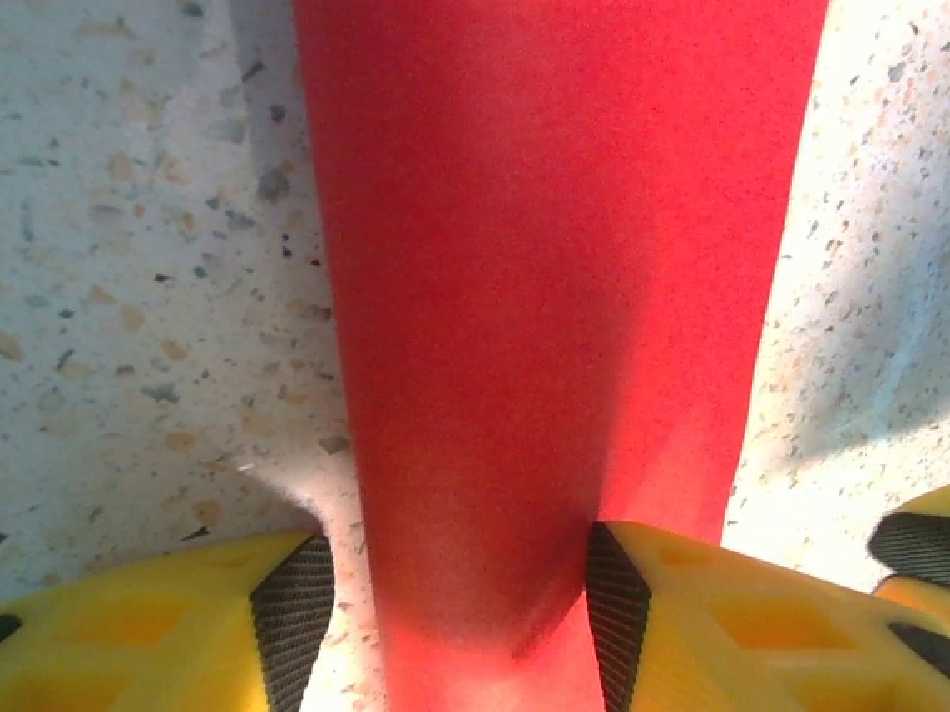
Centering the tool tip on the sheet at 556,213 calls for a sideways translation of 0.013 metres to the right.
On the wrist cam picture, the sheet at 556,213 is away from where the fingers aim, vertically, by 0.047 metres up.
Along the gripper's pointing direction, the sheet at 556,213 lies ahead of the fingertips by 0.011 metres.
